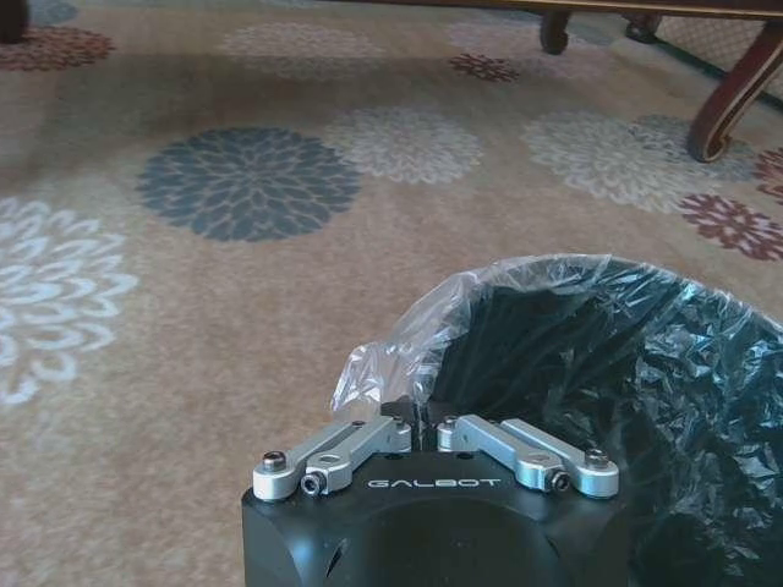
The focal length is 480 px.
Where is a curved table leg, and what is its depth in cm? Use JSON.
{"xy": [743, 84], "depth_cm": 101.3}
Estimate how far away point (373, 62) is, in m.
1.328
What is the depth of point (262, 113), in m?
1.035
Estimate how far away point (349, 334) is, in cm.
62.9
